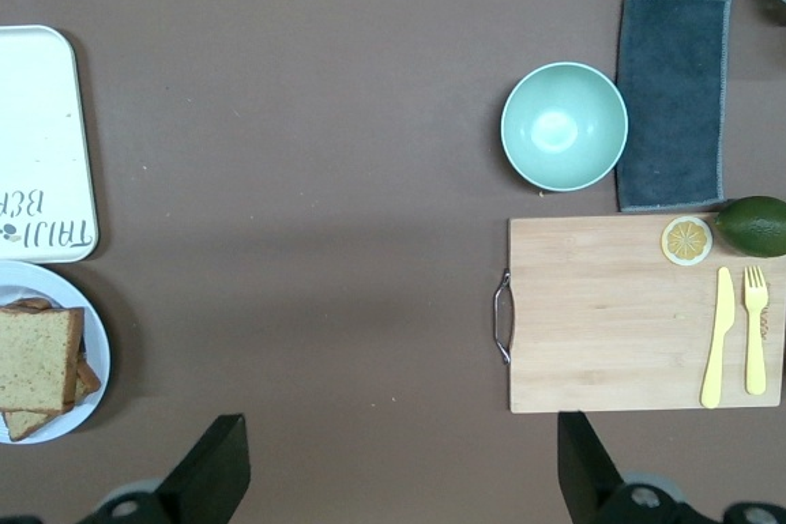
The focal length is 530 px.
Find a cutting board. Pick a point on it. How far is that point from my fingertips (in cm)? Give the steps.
Where the fingertips would meet: at (404, 421), depth ~ 16.4 cm
Cutting board: at (613, 309), depth ~ 61.9 cm
Ahead = object depth - fingertip depth = 61.9 - 16.4 = 45.5 cm
Right of the fingertips ~ 21.6 cm
Down from the fingertips ~ 3.5 cm
Distance = sqrt(ahead**2 + right**2 + down**2) = sqrt(45.5**2 + 21.6**2 + 3.5**2) = 50.5 cm
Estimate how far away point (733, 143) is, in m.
0.604
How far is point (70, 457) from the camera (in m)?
0.655
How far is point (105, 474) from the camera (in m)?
0.658
